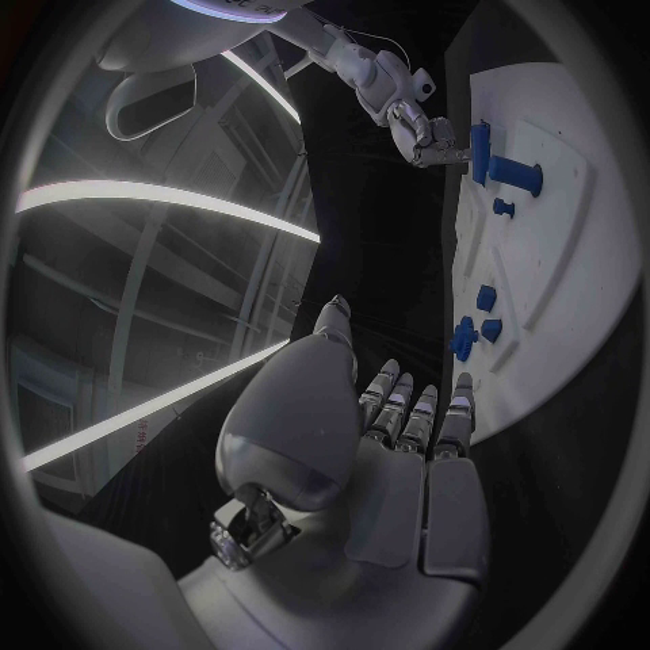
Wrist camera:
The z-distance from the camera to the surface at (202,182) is 73 inches.
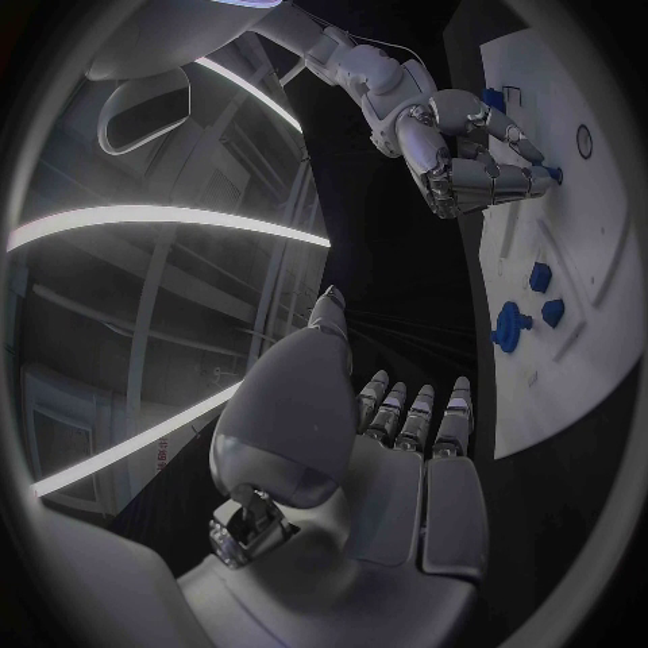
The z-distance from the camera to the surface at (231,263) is 85 inches.
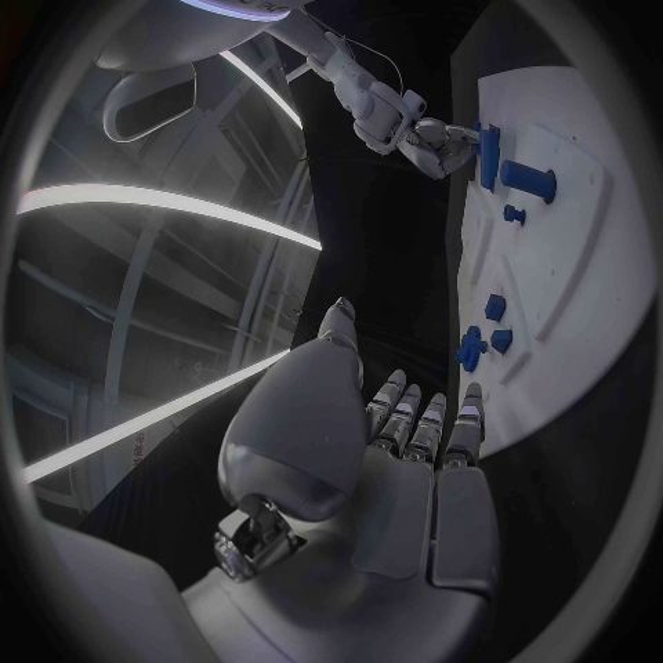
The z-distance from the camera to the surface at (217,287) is 81 inches.
